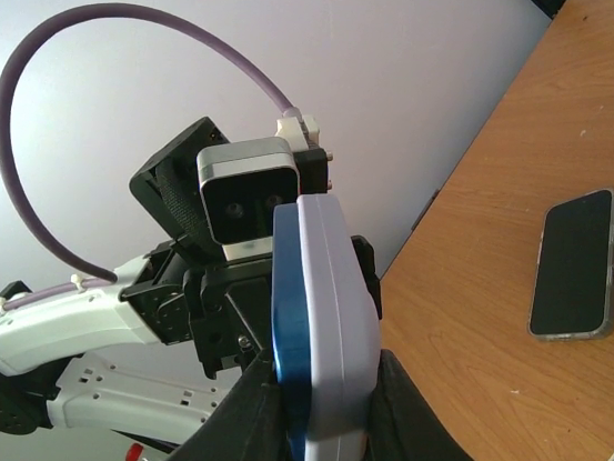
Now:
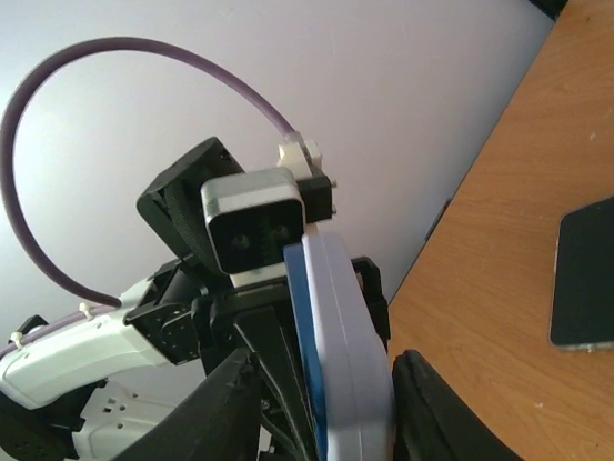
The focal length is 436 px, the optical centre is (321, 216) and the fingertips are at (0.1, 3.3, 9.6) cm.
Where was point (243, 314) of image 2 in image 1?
[235, 285]
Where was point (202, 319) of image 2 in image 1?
[193, 288]
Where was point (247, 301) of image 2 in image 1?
[238, 272]
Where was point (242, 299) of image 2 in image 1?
[234, 270]
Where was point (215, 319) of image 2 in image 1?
[206, 289]
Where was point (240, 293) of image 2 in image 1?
[232, 266]
